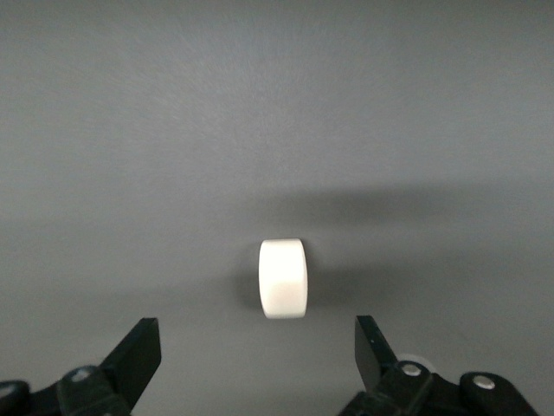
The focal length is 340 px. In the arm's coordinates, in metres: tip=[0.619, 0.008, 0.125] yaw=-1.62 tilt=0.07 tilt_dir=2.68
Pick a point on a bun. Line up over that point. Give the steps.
Bun: pixel (283, 278)
Going straight down, the gripper lands at: (269, 276)
Gap right in the picture: about 0.011 m
Gap up in the picture: about -0.001 m
Picture right, in the arm's axes = (cos(yaw), sin(yaw)) = (cos(-1.62), sin(-1.62)) = (-0.049, -0.999)
Picture up, in the arm's axes = (-sin(yaw), cos(yaw)) = (0.999, -0.049)
Move = gap right * picture right + gap up * picture up = 0.011 * (-0.049, -0.999) + (-0.001) * (0.999, -0.049) = (-0.002, -0.011) m
New position = tip + move = (0.619, 0.008) + (-0.002, -0.011) = (0.617, -0.003) m
Length of the move = sqrt((-0.002)^2 + (-0.011)^2) = 0.011 m
Lined up before moving (within 0.02 m)? 0.011 < 0.02, so yes
